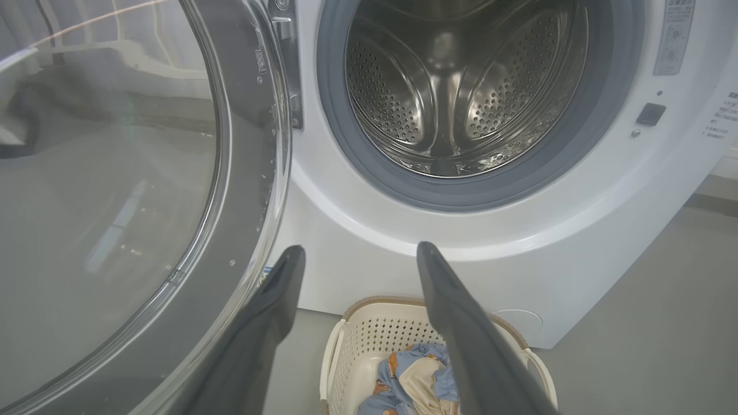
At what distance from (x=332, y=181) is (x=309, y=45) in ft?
0.53

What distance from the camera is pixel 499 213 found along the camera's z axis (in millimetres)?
378

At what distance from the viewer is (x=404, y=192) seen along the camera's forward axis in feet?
1.24

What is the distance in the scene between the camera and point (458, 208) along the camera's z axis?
0.38 meters

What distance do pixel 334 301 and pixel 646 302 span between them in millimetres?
735

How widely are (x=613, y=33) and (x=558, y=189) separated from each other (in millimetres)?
170

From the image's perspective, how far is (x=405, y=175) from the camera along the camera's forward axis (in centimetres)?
37.9

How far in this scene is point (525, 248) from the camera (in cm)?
38.6

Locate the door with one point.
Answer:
(115, 202)

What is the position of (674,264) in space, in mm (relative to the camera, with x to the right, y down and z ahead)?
(872, 179, 767)

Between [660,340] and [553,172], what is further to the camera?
[660,340]

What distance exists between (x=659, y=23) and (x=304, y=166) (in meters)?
0.39

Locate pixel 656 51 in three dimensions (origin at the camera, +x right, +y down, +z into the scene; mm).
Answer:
(270, -140, 249)

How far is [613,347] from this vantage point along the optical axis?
0.55 meters

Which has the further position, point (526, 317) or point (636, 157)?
point (526, 317)

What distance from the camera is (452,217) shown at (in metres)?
0.39

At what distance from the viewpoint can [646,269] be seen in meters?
0.74

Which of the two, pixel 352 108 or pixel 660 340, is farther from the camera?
pixel 660 340
